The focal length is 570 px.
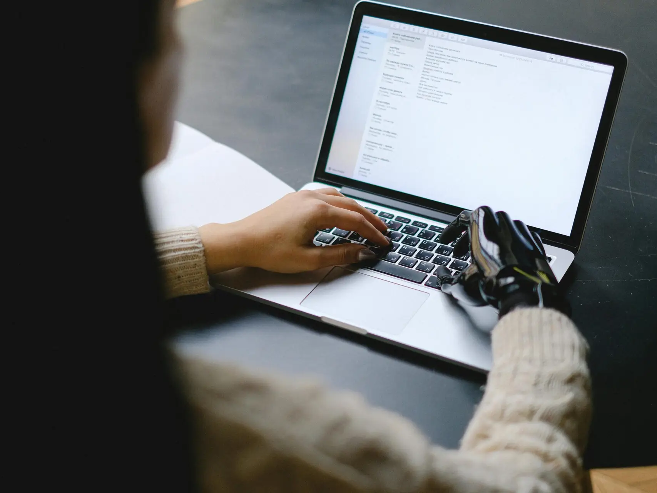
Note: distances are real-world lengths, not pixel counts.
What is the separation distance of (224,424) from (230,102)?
95 centimetres

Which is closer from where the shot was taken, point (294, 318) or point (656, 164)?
point (294, 318)

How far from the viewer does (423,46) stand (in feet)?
2.73

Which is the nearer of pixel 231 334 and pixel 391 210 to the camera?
pixel 231 334

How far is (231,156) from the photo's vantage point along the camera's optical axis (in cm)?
99

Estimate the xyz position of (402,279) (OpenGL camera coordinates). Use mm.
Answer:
(95, -43, -732)

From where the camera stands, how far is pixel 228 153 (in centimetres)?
100

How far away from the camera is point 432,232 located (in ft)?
2.66

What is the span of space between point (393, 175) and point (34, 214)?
0.68 metres

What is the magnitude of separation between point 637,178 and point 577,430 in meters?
0.61

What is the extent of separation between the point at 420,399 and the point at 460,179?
1.19 ft

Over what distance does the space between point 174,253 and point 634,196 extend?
715mm

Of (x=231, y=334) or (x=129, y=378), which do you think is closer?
(x=129, y=378)

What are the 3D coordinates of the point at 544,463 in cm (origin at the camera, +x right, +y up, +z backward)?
(17, -17, -45)

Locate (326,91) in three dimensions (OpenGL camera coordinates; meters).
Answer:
(0.00, 0.32, -1.20)

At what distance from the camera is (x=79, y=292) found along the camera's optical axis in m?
0.24

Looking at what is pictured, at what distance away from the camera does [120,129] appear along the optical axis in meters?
0.23

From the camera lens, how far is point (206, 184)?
921mm

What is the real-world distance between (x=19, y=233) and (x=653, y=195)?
940 millimetres

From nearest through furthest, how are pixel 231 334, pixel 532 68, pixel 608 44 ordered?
pixel 231 334
pixel 532 68
pixel 608 44

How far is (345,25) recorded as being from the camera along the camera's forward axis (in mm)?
1435

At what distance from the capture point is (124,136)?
23cm

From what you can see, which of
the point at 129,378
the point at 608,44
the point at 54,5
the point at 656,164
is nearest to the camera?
the point at 54,5
